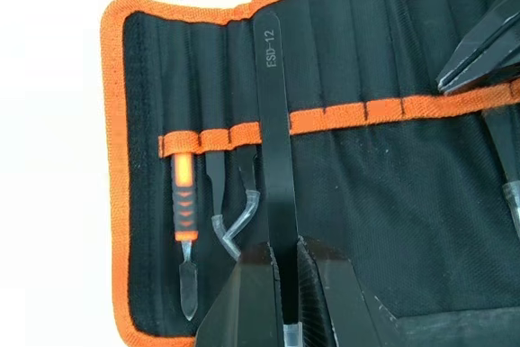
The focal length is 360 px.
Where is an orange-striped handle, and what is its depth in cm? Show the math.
Position in the image: (182, 161)
Edges: (182, 153), (186, 240)
Span in pixels = sqrt((186 - 182)^2 + (240 - 153)^2) = 87 px
Real span: about 3.9 cm
Depth = focal length * real span / span in pixels = 360 * 3.9 / 87 = 16.1 cm
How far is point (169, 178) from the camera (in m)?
0.163
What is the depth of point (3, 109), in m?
0.182
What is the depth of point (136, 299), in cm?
15.4
